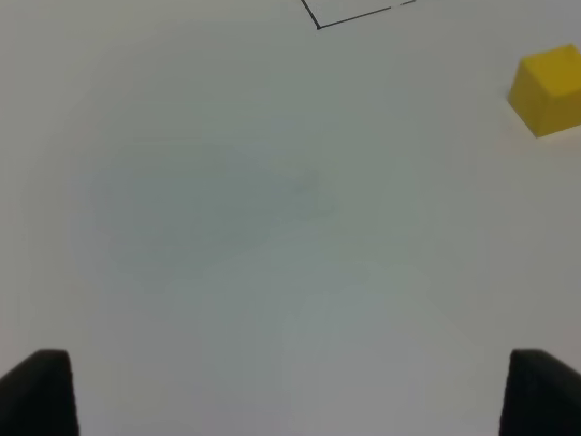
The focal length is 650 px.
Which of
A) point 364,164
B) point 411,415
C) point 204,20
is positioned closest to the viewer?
point 411,415

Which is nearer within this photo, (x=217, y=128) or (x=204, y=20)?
(x=217, y=128)

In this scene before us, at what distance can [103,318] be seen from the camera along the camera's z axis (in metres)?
0.362

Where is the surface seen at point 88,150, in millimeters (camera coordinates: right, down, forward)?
(-135, -45, 435)

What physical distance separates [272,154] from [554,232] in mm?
180

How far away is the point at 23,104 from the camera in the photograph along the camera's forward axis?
46.1 cm

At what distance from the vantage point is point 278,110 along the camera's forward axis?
1.490 ft

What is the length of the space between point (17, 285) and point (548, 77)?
0.350 meters

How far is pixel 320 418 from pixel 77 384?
127 mm

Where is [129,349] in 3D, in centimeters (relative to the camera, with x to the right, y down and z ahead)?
(-8.7, 7.1, 35.1)

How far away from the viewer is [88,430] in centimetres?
32.6

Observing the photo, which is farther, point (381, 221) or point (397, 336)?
point (381, 221)

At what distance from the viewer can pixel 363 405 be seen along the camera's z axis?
0.332 meters

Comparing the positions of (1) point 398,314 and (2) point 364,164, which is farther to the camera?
(2) point 364,164

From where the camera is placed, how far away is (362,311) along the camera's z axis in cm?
36.2

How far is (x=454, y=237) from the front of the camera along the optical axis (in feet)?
1.283

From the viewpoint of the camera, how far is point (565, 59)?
1.414ft

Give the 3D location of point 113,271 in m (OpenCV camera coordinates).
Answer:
(-0.104, 0.031, 0.380)

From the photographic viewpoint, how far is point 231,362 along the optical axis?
1.135 feet

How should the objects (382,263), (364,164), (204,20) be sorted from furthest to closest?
(204,20) → (364,164) → (382,263)

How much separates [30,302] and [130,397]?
0.086 metres

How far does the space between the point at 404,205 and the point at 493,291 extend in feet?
0.243

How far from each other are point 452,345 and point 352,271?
68mm
